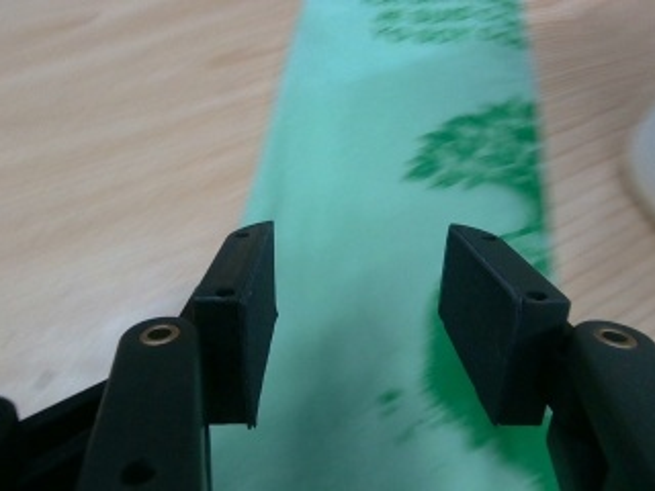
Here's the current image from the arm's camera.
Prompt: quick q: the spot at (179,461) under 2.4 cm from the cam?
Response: nope

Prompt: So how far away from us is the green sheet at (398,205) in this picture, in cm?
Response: 15.4 cm

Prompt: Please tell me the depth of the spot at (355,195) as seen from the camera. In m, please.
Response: 0.156 m

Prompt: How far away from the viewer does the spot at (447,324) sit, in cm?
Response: 11.1 cm

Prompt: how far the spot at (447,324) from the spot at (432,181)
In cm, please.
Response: 6.6 cm

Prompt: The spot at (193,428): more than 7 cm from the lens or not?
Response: nope

